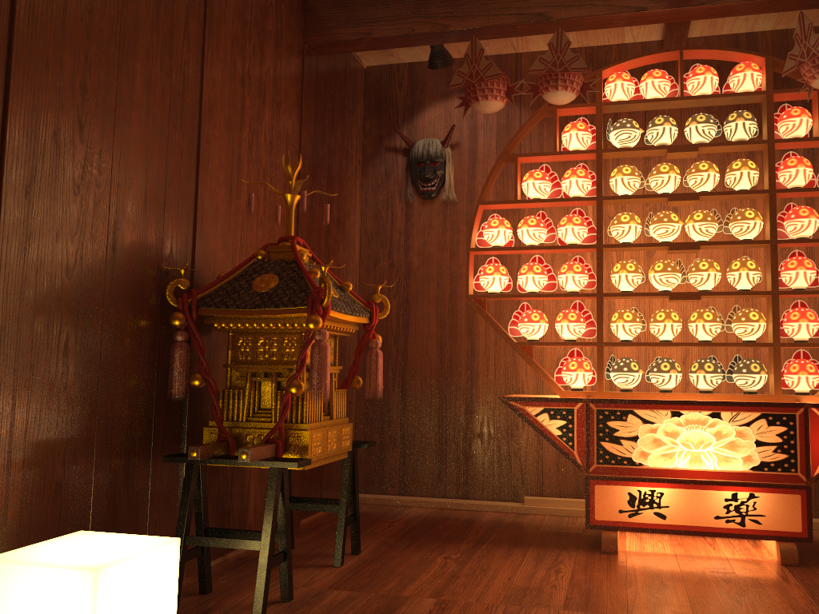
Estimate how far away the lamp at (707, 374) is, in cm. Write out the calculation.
Opposite edges: (694, 385), (719, 361)
Physical size ≈ 15.1 cm
Apparent size = √((719 - 694)² + (385 - 361)²) = 35 px
Focal length ≈ 710 px
Distance from the camera = focal length · physical size / apparent size = 710 · 15.1 / 35 = 306.3 cm
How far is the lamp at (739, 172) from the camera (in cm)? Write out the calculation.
Opposite edges: (725, 174), (759, 174)
Physical size ≈ 15.0 cm
Apparent size = 759 - 725 = 34 px
Distance from the camera = focal length · physical size / apparent size = 710 · 15.0 / 34 = 313.2 cm
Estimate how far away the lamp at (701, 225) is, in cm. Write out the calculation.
Opposite edges: (684, 226), (723, 226)
Physical size ≈ 17.3 cm
Apparent size = 723 - 684 = 39 px
Distance from the camera = focal length · physical size / apparent size = 710 · 17.3 / 39 = 314.9 cm
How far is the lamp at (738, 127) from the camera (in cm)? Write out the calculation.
Opposite edges: (722, 127), (758, 127)
Physical size ≈ 15.6 cm
Apparent size = 758 - 722 = 36 px
Distance from the camera = focal length · physical size / apparent size = 710 · 15.6 / 36 = 307.7 cm
